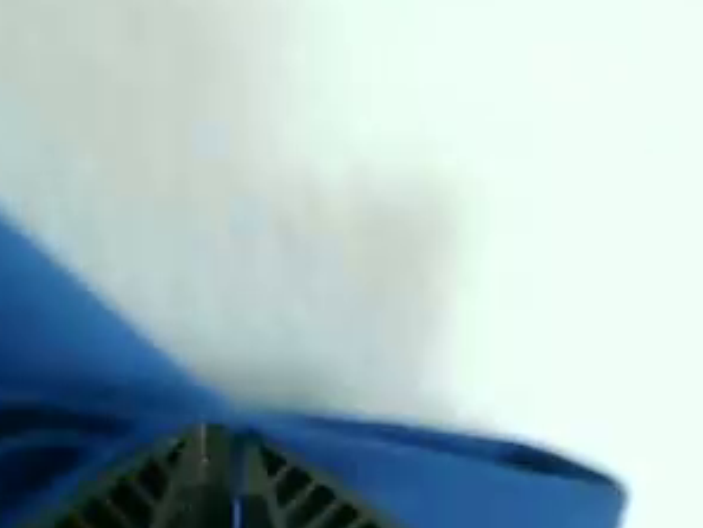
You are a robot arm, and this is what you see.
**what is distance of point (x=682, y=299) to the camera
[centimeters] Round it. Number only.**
16

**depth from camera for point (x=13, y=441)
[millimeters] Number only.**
138

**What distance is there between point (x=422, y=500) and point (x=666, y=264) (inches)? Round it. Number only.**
2

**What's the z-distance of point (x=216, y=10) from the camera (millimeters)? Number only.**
142

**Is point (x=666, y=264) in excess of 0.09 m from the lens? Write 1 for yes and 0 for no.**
1

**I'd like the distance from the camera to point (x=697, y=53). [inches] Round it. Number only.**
6

